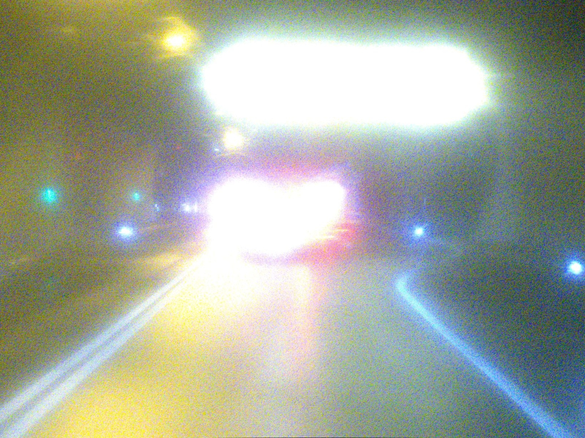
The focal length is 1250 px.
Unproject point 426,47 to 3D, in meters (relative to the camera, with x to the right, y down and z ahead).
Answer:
(4.04, -5.14, 37.72)

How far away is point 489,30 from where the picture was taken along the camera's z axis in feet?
123

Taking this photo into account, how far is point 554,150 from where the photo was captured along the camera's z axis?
37462mm

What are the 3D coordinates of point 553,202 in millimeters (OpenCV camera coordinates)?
(7818, -492, 37505)

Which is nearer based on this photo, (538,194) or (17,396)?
(17,396)

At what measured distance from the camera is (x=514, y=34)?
37.2 metres

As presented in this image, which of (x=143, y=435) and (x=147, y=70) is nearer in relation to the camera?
(x=143, y=435)

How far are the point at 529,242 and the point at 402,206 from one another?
13.1 feet

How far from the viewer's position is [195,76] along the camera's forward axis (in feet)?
124

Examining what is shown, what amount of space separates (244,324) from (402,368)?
4.94 m

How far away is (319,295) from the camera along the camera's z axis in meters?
38.0

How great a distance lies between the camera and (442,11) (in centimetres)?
3753

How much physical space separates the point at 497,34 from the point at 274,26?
672 cm

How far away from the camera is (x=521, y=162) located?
124 feet

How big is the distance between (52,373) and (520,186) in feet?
94.7

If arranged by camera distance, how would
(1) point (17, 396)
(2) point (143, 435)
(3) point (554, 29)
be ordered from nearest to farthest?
(2) point (143, 435)
(1) point (17, 396)
(3) point (554, 29)

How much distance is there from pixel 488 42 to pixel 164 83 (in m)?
9.82

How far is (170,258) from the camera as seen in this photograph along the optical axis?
125ft

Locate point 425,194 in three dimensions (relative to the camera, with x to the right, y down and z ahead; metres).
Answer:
(4.04, -0.75, 37.99)

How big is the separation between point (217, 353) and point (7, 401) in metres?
29.5

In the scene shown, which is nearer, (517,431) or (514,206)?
(517,431)

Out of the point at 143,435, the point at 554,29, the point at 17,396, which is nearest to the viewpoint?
the point at 143,435

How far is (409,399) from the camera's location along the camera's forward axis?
37713mm
